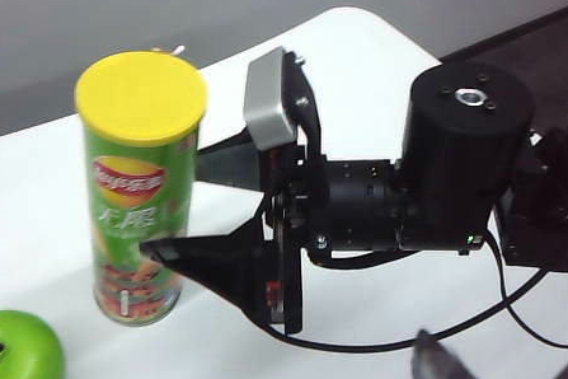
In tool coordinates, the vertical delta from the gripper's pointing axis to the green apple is 21.4 cm down.
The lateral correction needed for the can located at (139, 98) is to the left.
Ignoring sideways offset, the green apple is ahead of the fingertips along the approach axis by 15.7 cm.
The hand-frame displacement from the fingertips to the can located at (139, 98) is 4.8 cm left, 6.1 cm down and 21.1 cm forward.
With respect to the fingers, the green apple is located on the left.
